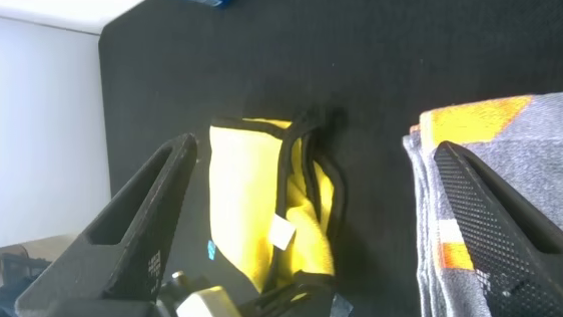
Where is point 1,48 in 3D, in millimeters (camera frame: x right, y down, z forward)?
(-477, -187, 562)

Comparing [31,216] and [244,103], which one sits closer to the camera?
[244,103]

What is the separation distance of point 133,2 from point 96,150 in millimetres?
305

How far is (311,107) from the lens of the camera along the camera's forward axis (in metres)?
0.305

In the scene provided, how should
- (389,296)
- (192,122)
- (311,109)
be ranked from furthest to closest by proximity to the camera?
(192,122) > (311,109) > (389,296)

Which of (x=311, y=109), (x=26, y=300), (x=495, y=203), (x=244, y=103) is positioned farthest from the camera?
(x=244, y=103)

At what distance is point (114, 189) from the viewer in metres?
0.653

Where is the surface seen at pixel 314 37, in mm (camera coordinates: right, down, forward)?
(30, -111, 298)

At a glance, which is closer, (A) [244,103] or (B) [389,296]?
(B) [389,296]

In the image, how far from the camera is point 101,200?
0.680 metres

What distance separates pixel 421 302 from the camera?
0.243 m

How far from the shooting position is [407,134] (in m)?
0.244

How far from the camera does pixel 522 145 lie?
7.14 inches

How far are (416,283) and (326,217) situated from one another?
9.1cm

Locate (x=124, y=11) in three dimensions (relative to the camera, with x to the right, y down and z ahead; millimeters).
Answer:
(-270, -253, 565)

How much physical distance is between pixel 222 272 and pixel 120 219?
0.358 m

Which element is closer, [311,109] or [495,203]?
[495,203]

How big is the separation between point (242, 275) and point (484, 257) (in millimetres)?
338

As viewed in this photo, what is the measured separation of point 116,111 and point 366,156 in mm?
526

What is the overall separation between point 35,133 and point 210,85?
1.351 ft

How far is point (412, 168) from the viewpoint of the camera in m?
0.243

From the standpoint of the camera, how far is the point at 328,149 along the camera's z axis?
29.4cm

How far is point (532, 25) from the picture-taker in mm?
189
